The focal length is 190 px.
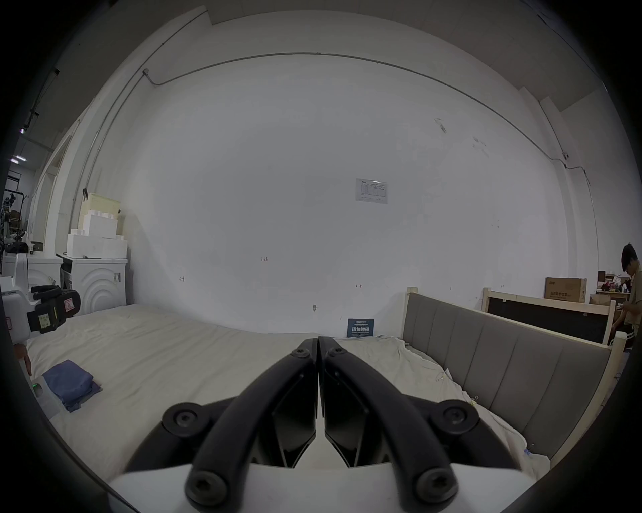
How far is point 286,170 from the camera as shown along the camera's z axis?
1.19 metres

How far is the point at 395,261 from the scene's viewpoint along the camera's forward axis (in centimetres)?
119.3

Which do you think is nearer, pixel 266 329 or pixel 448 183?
pixel 266 329

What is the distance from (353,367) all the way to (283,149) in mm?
1412

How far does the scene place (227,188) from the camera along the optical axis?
1172 millimetres

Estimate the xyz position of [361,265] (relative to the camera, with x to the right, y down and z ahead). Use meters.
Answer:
(0.253, 0.050, 1.185)

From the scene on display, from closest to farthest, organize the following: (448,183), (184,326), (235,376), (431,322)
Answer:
1. (235,376)
2. (431,322)
3. (184,326)
4. (448,183)

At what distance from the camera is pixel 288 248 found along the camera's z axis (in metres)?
1.17

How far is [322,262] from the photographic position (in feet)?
3.86

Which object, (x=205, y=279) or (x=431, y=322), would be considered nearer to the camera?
(x=431, y=322)

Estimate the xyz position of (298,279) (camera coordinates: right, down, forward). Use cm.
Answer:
(-14.0, 13.6, 116.9)

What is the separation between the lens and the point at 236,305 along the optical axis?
1.15 m

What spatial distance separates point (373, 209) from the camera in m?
1.20

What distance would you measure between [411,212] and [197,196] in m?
1.54

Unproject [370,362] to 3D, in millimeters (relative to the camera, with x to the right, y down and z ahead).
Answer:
(225, 482, 765)

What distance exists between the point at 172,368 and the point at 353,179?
4.649 feet

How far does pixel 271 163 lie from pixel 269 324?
1.09 metres

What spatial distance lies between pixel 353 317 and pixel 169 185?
1745mm

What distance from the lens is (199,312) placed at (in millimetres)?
1133

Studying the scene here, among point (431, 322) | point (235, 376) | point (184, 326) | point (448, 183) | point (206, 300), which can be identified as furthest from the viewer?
point (448, 183)

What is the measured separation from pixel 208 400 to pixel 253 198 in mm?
1139

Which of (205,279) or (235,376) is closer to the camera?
(235,376)

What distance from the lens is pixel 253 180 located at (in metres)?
1.18
